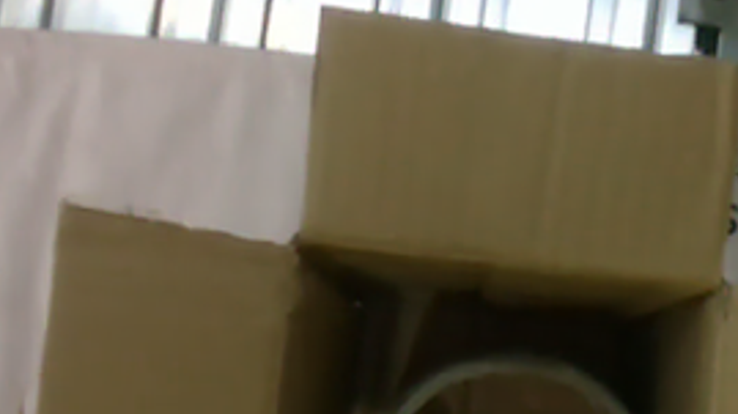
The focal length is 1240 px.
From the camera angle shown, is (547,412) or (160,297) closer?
(160,297)

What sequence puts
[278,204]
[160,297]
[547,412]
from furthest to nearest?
[278,204]
[547,412]
[160,297]

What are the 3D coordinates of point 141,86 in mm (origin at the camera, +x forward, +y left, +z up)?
(465, 82, 43)

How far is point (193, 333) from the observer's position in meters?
0.29

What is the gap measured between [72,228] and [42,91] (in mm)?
197

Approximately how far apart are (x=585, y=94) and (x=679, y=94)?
0.02 metres

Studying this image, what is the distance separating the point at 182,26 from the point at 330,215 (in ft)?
0.63

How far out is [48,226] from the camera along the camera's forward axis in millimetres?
460

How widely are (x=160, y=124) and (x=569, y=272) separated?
20.7cm

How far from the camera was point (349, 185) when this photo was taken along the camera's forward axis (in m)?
0.30

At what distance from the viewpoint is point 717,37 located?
0.45 m

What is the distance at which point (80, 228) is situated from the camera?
28.3 centimetres

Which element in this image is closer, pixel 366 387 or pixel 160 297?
pixel 160 297

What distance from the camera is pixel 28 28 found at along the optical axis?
0.48 metres

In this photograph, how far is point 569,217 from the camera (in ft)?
0.98

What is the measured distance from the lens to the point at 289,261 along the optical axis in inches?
12.08

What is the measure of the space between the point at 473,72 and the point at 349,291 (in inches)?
4.74

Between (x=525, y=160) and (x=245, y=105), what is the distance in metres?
0.18

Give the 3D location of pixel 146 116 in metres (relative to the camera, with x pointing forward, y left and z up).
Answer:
(0.463, 0.080, 0.032)

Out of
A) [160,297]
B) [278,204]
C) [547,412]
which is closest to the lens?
[160,297]

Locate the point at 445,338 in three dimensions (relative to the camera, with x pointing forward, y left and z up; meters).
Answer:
(0.436, -0.027, -0.047)

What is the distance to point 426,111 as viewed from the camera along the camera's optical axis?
0.30m
